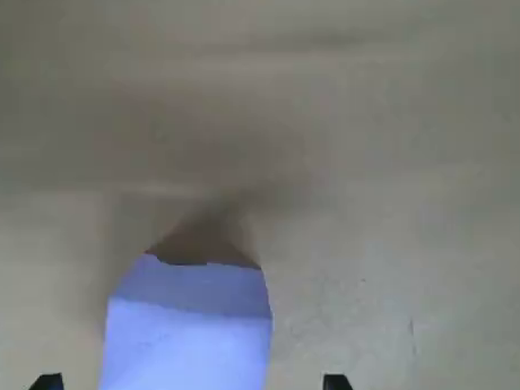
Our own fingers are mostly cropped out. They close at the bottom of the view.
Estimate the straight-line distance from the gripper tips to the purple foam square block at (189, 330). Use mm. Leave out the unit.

22

